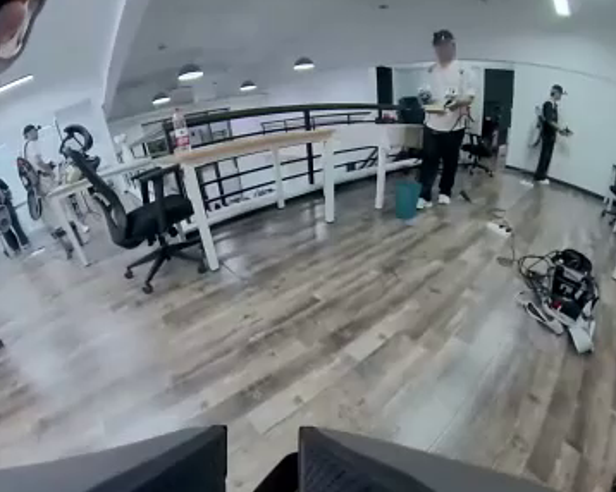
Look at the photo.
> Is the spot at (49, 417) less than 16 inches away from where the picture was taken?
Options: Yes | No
No
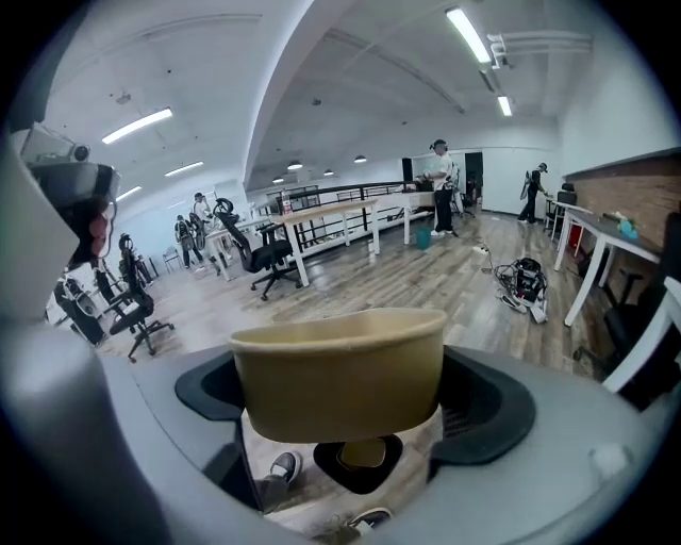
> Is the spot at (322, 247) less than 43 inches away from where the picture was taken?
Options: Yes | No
No
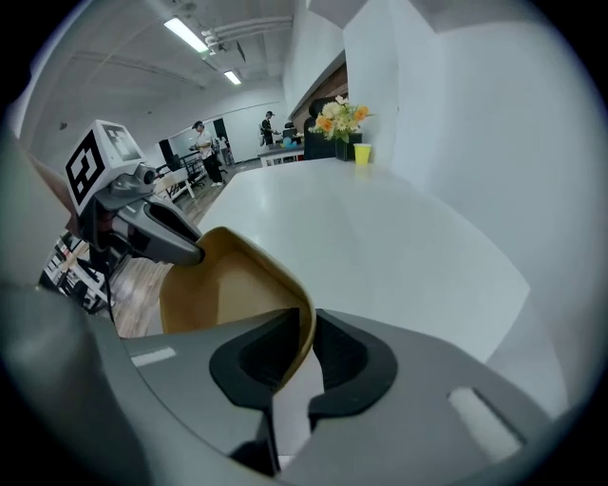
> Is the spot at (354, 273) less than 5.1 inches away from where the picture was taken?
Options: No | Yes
No
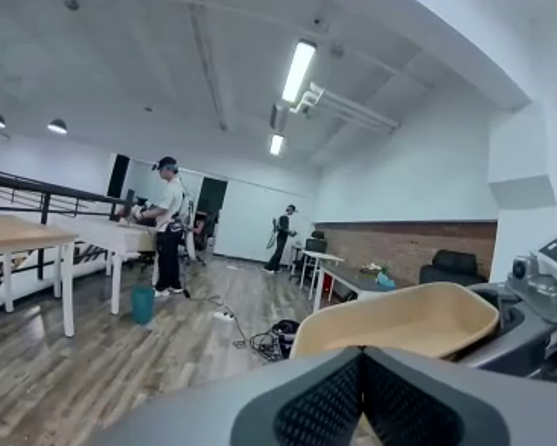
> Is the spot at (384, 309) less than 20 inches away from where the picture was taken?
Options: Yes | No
Yes
